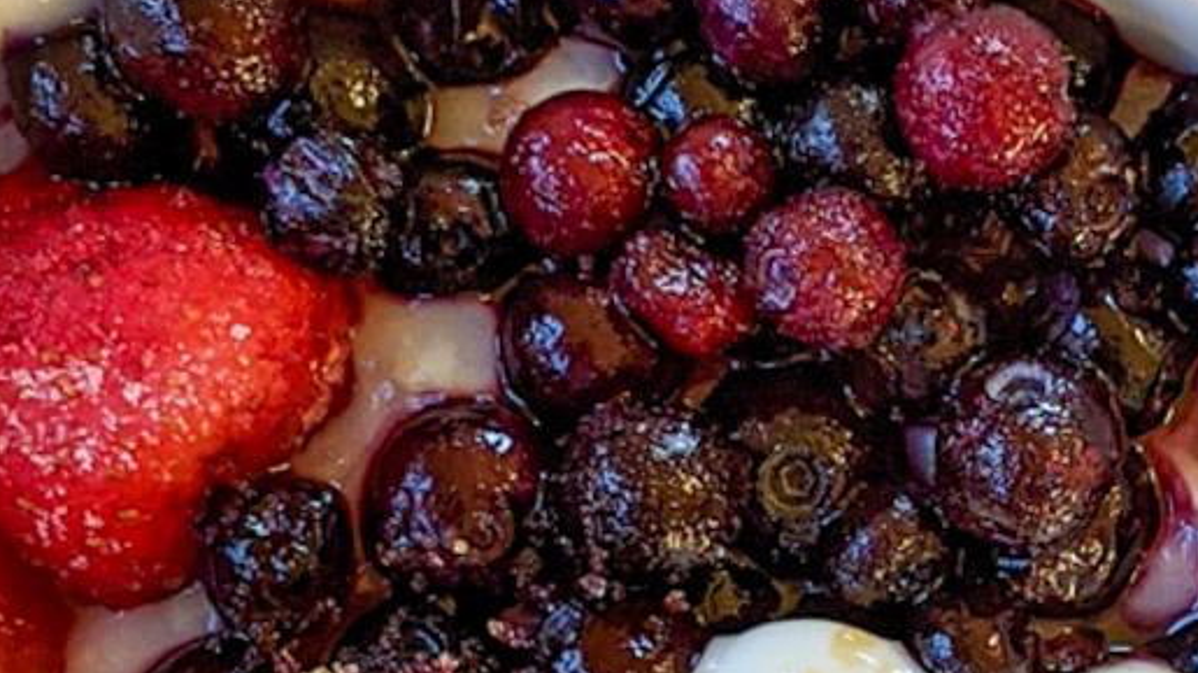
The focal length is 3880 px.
[INFO] camera range to the spot at (782, 646): 23.1 cm.
[INFO] distance from camera to the blueberry cluster seen at (724, 317): 22.5 cm.
[INFO] the frozen strawberry seen at (124, 371) depth from viewpoint: 21.9 cm.
[INFO] distance camera to the spot at (785, 608): 23.3 cm.
